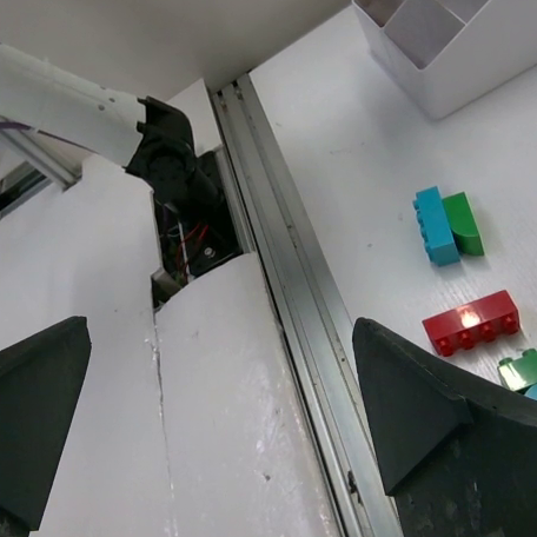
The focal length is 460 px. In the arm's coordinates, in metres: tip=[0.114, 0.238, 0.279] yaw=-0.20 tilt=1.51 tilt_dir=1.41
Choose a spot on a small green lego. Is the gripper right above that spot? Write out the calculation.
Small green lego: at (458, 210)
Spot straight below the gripper: (411, 479)
Offset right in the picture ≈ 0.090 m
Offset up in the picture ≈ 0.197 m
Picture right, in the arm's axes = (cos(yaw), sin(yaw)) = (cos(-0.20), sin(-0.20)) = (0.980, -0.199)
Picture up, in the arm's axes = (-sin(yaw), cos(yaw)) = (0.199, 0.980)
Move = offset right × picture right + offset up × picture up = 0.090 × (0.980, -0.199) + 0.197 × (0.199, 0.980) = (0.127, 0.175) m
Target = tip + move = (0.114, 0.238) + (0.127, 0.175) = (0.241, 0.413) m
Length of the move = √(0.127² + 0.175²) = 0.216 m
Lined up (within 0.02 m)? 0.216 ≥ 0.02, so no
